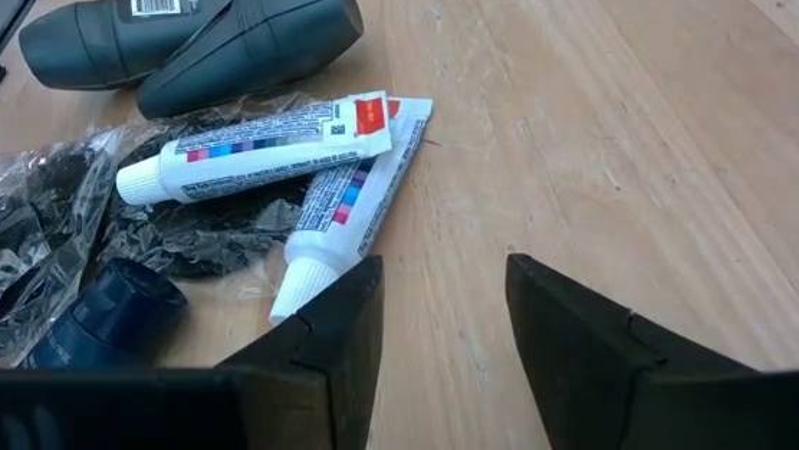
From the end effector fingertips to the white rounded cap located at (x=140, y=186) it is 121 mm.
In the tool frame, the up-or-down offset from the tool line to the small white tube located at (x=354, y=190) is 4 mm up.
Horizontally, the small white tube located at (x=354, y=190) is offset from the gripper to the left.
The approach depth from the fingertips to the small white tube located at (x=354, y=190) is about 46 mm.
